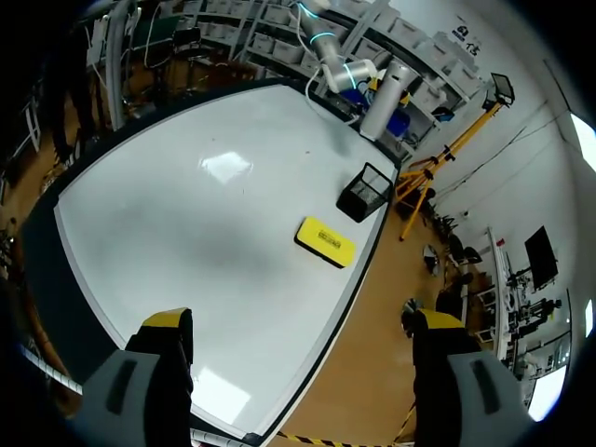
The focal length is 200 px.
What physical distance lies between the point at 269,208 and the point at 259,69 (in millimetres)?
2287

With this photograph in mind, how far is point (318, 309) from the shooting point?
302 millimetres

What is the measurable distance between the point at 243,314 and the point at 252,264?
7.8 centimetres

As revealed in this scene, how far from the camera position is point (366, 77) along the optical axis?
454 mm

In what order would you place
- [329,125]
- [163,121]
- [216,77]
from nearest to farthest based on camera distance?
[163,121] → [329,125] → [216,77]

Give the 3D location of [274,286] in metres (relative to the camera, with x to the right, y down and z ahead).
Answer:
(-0.044, 0.090, 0.292)

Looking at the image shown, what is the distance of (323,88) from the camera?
1.61 meters

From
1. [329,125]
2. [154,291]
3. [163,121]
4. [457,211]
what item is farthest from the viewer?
[457,211]

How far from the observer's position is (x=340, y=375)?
944 millimetres

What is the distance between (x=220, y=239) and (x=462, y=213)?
120.60 inches

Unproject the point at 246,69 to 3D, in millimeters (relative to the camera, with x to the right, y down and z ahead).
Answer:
(-640, -1790, 1609)

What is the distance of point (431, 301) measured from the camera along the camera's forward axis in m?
1.56

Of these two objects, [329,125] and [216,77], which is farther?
[216,77]

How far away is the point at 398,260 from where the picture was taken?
62.76 inches

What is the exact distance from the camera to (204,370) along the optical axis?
18.9 cm

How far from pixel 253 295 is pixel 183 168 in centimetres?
27.1

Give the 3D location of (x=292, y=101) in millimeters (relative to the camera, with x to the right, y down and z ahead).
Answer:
(-37, -452, 600)

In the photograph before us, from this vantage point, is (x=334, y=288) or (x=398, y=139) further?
(x=398, y=139)

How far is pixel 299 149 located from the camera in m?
0.47

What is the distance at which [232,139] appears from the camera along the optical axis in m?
0.40

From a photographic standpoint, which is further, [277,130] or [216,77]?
[216,77]

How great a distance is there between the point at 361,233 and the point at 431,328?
36.6 centimetres

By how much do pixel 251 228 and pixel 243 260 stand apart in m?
0.06
